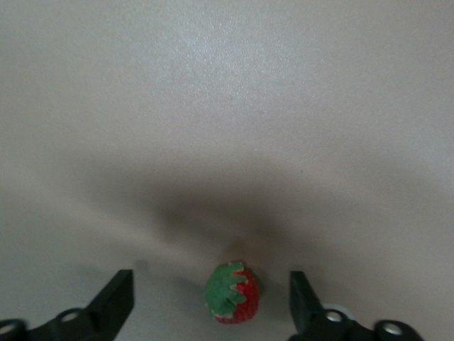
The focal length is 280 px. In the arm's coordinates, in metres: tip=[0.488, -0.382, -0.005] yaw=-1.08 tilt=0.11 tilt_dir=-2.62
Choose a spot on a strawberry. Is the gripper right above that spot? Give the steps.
Strawberry: at (232, 294)
Spot straight below the gripper: (211, 277)
Offset right in the picture ≈ 0.012 m
Offset up in the picture ≈ 0.007 m, ignoring height (the point only appears below the landing spot because of the viewpoint)
Picture right, in the arm's axes = (cos(yaw), sin(yaw)) = (cos(-1.08), sin(-1.08)) = (0.471, -0.882)
Picture up, in the arm's axes = (-sin(yaw), cos(yaw)) = (0.882, 0.471)
Move = offset right · picture right + offset up · picture up = 0.012 · (0.471, -0.882) + 0.007 · (0.882, 0.471) = (0.012, -0.007) m
New position = tip + move = (0.488, -0.382) + (0.012, -0.007) = (0.500, -0.389) m
Length of the move = √(0.012² + (-0.007)²) = 0.014 m
Lined up (within 0.02 m)? 0.014 < 0.02, so yes
